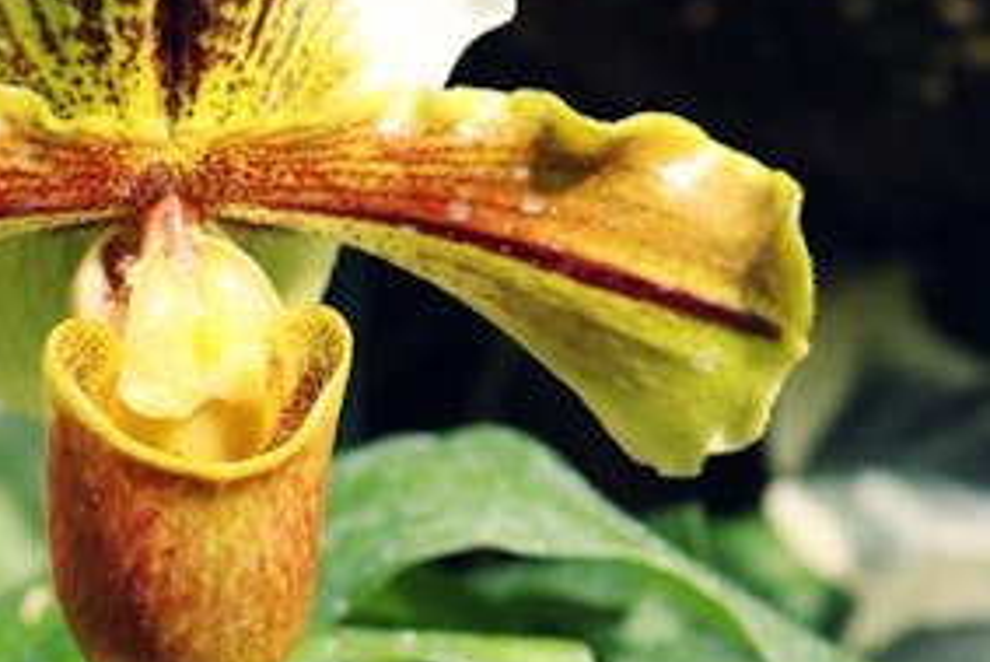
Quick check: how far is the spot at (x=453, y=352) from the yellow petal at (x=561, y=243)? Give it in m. 0.214 m
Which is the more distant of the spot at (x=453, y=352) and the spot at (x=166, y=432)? The spot at (x=453, y=352)
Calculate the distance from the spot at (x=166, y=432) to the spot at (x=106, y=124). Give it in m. 0.033 m
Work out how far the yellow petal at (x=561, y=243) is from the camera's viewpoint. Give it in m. 0.425 m
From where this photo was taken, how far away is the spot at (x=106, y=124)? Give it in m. 0.436 m
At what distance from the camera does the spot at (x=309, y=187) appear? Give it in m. 0.433 m
